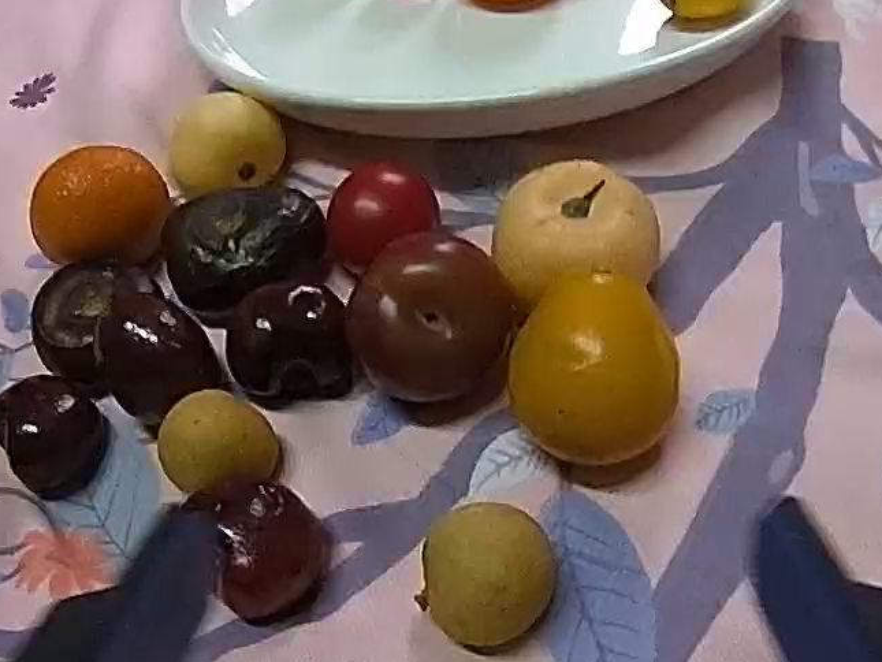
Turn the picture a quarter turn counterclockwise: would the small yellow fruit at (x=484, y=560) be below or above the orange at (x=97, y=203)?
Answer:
above
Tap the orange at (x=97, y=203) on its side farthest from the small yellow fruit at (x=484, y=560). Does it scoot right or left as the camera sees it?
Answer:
right
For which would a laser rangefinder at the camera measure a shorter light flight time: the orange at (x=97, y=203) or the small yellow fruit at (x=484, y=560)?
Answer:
the small yellow fruit
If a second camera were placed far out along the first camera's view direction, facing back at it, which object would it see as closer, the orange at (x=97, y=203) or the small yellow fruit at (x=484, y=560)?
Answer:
the orange
